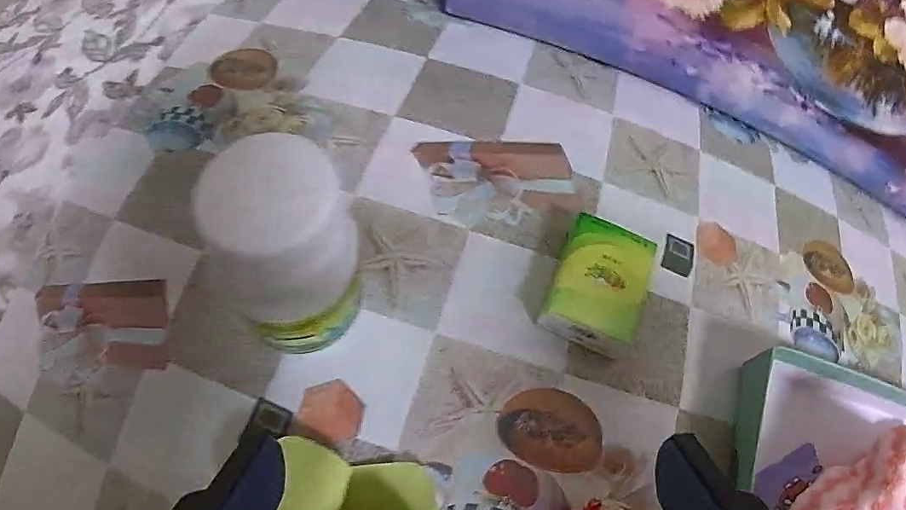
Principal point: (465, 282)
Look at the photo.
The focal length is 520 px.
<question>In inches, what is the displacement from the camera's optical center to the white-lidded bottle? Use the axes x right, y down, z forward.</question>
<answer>-2.3, -0.7, 6.2</answer>
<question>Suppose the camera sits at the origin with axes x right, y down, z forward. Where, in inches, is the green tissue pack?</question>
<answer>2.7, -0.3, 10.2</answer>
